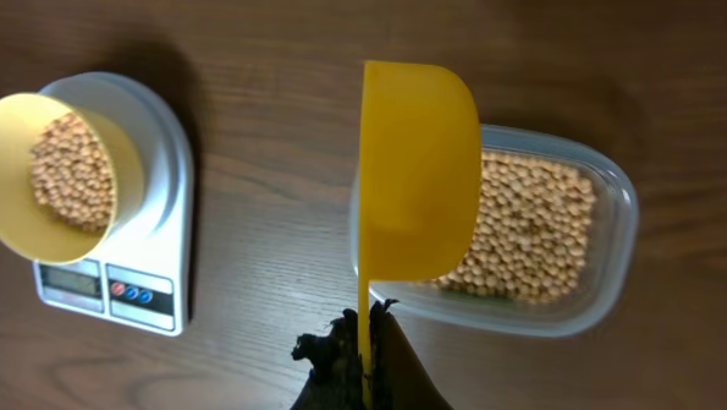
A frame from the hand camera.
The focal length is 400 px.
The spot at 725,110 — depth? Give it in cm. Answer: Close to 26.7cm.
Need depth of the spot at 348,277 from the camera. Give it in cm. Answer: Maybe 33.2cm.
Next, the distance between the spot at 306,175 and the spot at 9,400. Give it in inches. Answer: The distance is about 16.9in.
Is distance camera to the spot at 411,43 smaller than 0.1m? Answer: No.
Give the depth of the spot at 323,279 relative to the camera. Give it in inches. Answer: Looks like 13.2in.
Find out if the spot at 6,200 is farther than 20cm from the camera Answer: Yes.
